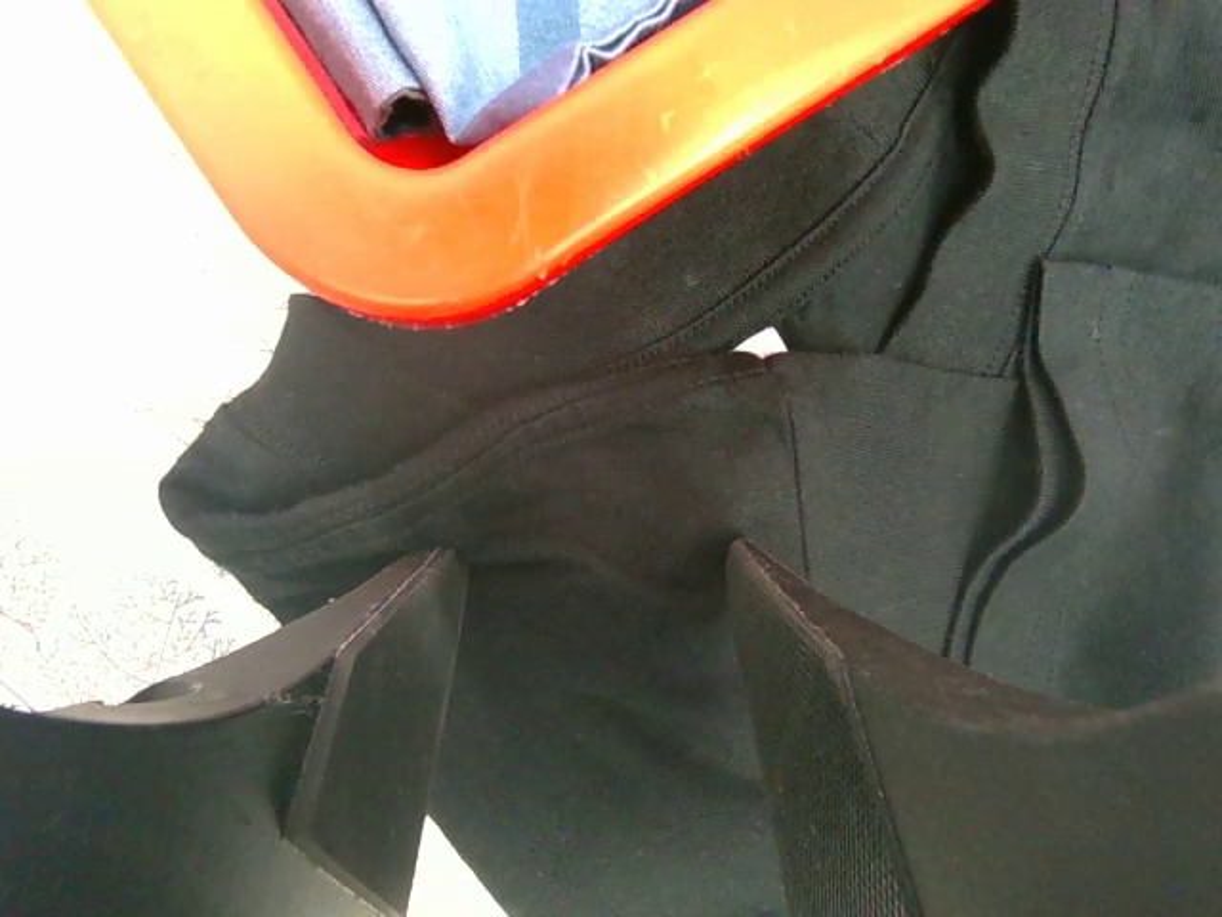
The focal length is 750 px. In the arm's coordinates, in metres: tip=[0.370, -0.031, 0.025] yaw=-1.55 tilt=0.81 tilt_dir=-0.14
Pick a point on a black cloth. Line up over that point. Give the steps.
Black cloth: at (978, 453)
Where the gripper would land: (589, 556)
Gap right in the picture ≈ 0.082 m
Gap up in the picture ≈ 0.020 m
Picture right, in the arm's axes = (cos(yaw), sin(yaw)) = (cos(-1.55), sin(-1.55)) = (0.021, -1.000)
Picture up, in the arm's axes = (-sin(yaw), cos(yaw)) = (1.000, 0.021)
Move = gap right * picture right + gap up * picture up = 0.082 * (0.021, -1.000) + 0.020 * (1.000, 0.021) = (0.022, -0.082) m
New position = tip + move = (0.370, -0.031) + (0.022, -0.082) = (0.392, -0.113) m
Distance to move = sqrt(0.022^2 + (-0.082)^2) = 0.085 m
Lined up before moving (within 0.02 m)? 0.085 >= 0.02, so no
